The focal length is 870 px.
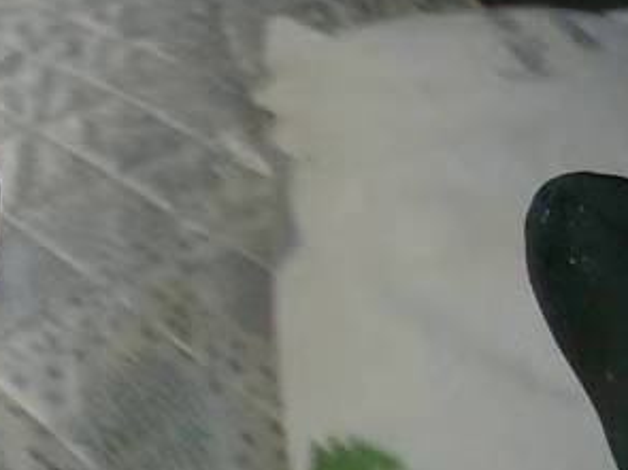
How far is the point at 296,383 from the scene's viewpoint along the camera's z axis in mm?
399

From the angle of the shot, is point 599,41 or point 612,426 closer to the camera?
point 612,426

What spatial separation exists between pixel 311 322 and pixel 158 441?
110 millimetres

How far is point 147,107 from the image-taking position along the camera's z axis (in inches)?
29.41

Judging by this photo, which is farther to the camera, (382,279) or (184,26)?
(184,26)

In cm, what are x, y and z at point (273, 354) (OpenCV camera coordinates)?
(-2.5, 7.0, 52.3)

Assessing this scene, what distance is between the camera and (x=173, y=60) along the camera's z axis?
833 millimetres

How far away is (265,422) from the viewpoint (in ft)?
1.570

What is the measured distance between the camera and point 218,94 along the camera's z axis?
787mm

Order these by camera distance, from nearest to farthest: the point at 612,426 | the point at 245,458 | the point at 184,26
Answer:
the point at 612,426 < the point at 245,458 < the point at 184,26

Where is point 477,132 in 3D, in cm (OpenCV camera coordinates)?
(8.2, -5.3, 44.7)

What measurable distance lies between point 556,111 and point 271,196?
26.3cm

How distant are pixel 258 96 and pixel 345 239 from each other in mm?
398

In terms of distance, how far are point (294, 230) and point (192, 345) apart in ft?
0.318

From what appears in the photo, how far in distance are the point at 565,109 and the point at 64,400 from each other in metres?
0.303

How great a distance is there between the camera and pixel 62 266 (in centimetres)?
55.0

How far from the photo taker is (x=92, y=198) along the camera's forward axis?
61.6 cm

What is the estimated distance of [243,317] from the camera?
54.3cm

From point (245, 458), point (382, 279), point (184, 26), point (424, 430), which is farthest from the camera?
point (184, 26)

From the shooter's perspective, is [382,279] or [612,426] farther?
[382,279]

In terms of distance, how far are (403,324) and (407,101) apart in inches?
6.92

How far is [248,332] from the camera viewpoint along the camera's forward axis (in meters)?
0.533

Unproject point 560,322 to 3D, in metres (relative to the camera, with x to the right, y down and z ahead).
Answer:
(0.027, 0.009, 0.102)
